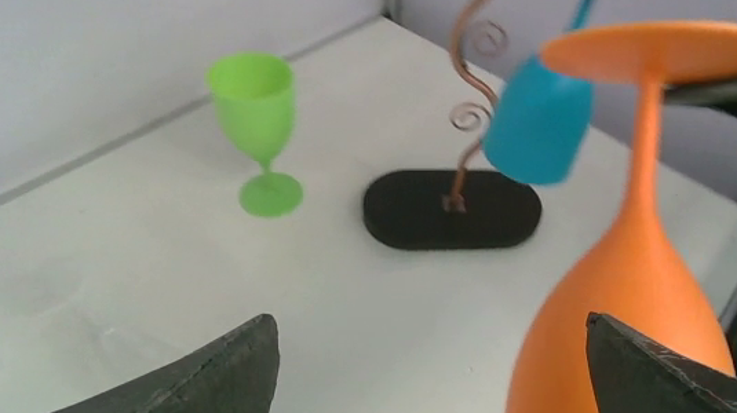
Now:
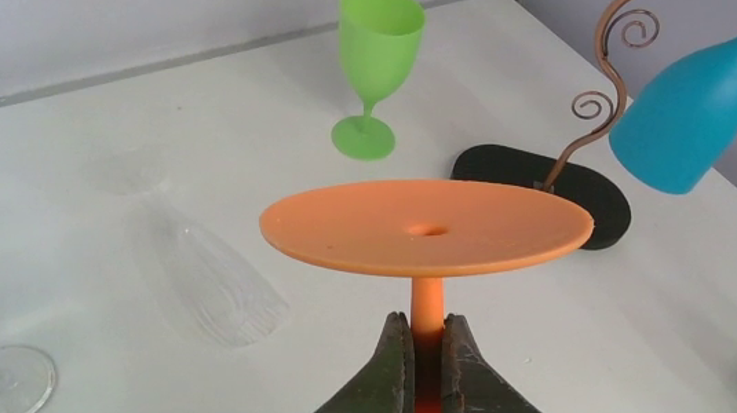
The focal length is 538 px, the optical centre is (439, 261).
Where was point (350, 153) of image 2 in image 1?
[260, 213]
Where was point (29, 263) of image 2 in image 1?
out of view
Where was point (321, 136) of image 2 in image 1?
[229, 204]
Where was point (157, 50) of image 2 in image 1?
[49, 158]
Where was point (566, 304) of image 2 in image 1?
[496, 307]
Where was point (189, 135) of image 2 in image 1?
[96, 235]
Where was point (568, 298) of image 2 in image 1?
[496, 300]
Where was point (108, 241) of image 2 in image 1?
[32, 361]
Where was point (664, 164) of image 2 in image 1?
[534, 161]
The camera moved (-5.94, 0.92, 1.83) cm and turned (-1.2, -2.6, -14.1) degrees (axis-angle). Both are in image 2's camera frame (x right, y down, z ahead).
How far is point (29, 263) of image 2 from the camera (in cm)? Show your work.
Match in image 1: out of view, so can't triangulate
Estimated depth ≈ 46.5 cm
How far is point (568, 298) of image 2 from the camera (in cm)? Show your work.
Match in image 1: (496, 300)
Lens distortion: small
Corrected for the turn = (496, 300) rotated by (1.2, 2.6, 14.1) degrees = (511, 305)
Shift in x = 511 - 568 = -57 px
Pixels from centre = 511 - 439 = 72 px
Depth = (focal length * move right - pixels from centre * move ahead) / shift = (538 * (-5.94) - 72 * 1.83) / (-57) = (-3195.72 - 131.76) / (-57) = -3327.48 / (-57) = 58.4 cm
